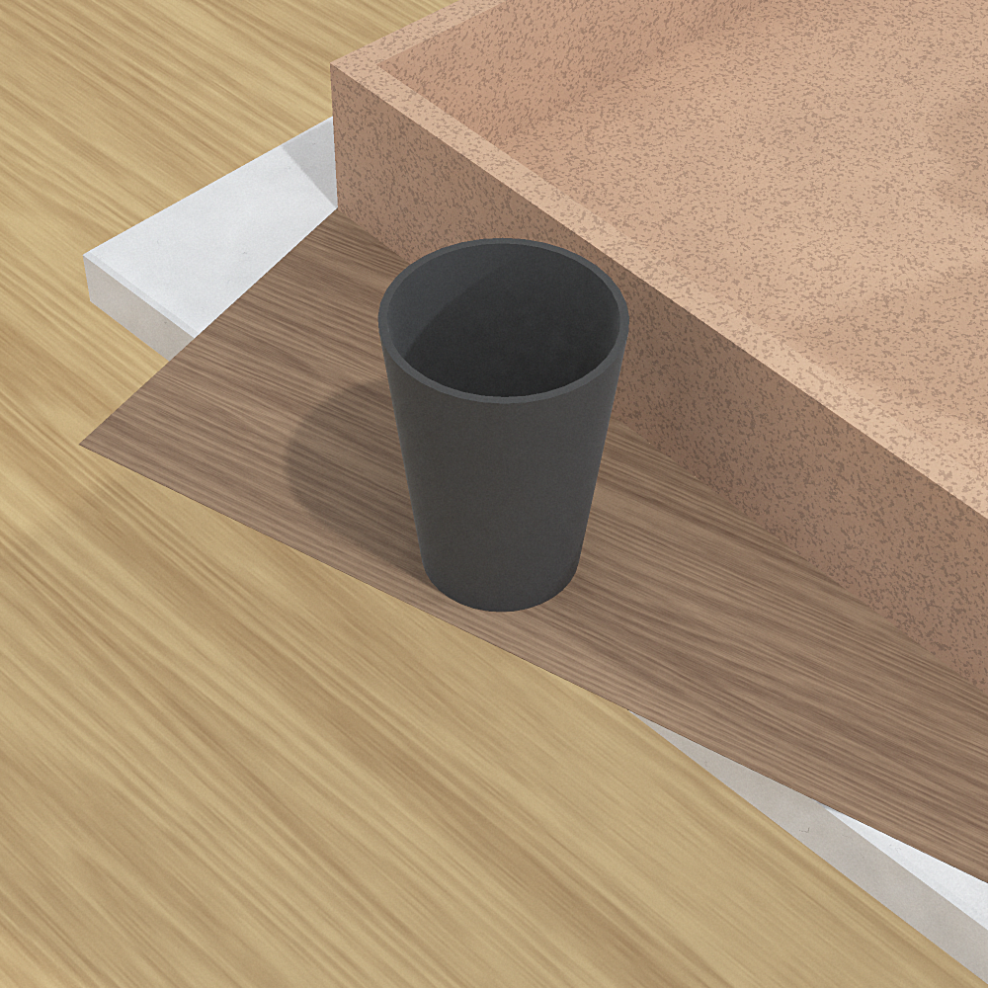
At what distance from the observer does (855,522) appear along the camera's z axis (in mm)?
760

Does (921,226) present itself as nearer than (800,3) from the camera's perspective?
Yes

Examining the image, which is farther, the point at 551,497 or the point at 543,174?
the point at 543,174

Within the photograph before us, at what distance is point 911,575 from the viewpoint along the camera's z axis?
2.462 ft

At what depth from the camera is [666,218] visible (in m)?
0.93

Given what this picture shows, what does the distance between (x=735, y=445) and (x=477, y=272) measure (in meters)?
0.12

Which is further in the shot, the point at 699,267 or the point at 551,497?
the point at 699,267

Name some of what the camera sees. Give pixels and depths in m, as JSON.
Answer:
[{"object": "cup", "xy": [494, 452], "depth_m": 0.705}]

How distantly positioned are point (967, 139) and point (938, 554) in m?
0.30

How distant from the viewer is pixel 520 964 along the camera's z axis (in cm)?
143.6

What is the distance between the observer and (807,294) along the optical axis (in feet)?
2.93

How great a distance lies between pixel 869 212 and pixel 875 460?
227 millimetres

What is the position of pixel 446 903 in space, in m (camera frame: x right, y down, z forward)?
(-0.032, 0.276, 1.469)

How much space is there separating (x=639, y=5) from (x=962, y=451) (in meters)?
0.28

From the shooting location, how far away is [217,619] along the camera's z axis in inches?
64.74

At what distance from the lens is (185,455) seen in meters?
0.83

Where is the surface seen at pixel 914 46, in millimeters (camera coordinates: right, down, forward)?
(197, -209, 1019)

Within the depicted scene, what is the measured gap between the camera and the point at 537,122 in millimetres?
975
